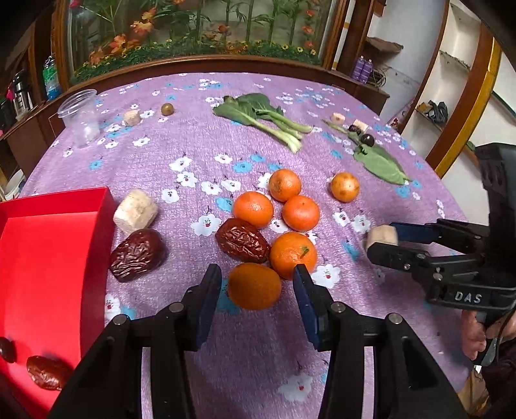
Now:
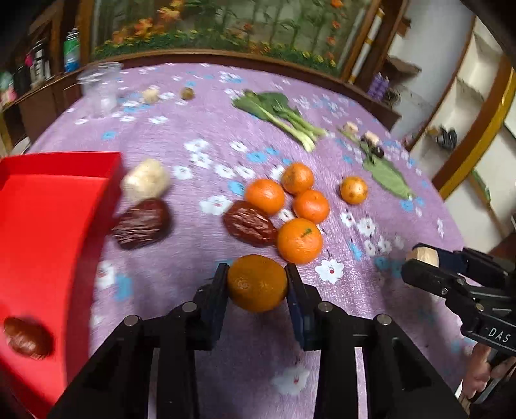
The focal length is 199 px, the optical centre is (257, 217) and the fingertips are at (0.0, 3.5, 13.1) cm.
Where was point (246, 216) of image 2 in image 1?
[236, 234]
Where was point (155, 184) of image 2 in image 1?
[143, 215]
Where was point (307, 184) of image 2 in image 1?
[294, 190]
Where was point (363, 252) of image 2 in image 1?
[360, 251]
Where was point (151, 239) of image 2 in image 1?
[147, 270]
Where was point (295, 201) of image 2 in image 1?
[284, 209]
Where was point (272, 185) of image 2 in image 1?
[259, 197]
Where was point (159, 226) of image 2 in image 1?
[152, 256]
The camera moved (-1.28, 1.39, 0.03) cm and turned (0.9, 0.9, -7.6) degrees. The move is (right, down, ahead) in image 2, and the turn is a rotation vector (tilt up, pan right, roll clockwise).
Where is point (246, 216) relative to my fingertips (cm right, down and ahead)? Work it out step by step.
In image 1: (236, 234)
Lens distortion: small
Without the rotation = (236, 234) rotated by (-0.9, -0.9, 7.6) degrees = (231, 234)
Disparity in y = 234 - 216 = 18 px
Pixels from centre = 234 - 217 = 17 px
Depth = (focal length * move down - pixels from centre * move ahead) / disparity = (199 * 1.39 - 17 * 0.03) / 18 = (276.61 - 0.51) / 18 = 276.1 / 18 = 15.3 cm
Right of the camera = (x - centre x) * depth / focal length = (246 - 257) * 15.3 / 199 = -0.8 cm
Down from the camera = (y - centre y) * depth / focal length = (216 - 217) * 15.3 / 199 = -0.1 cm
Offset = (right, down, depth) - fingertips = (-0.8, -0.1, 15.3) - (0.0, 3.5, 13.1) = (-0.8, -3.6, 2.2) cm
Is that point where the fingertips would close? no
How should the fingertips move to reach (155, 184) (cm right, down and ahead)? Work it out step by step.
In image 1: (143, 215)
Lens distortion: large, but it has little effect on this depth
Without the rotation = (143, 215) rotated by (-0.9, -0.9, 7.6) degrees = (140, 203)
Disparity in y = 203 - 184 = 19 px
Pixels from centre = 203 - 217 = -14 px
Depth = (focal length * move down - pixels from centre * move ahead) / disparity = (199 * 1.39 - (-14) * 0.03) / 19 = (276.61 - (-0.42)) / 19 = 277.03 / 19 = 14.6 cm
Right of the camera ~ -8.4 cm
Down from the camera ~ -2.7 cm
Offset = (right, down, depth) - fingertips = (-8.4, -2.7, 14.6) - (0.0, 3.5, 13.1) = (-8.4, -6.2, 1.5) cm
Is that point where the fingertips would close? no
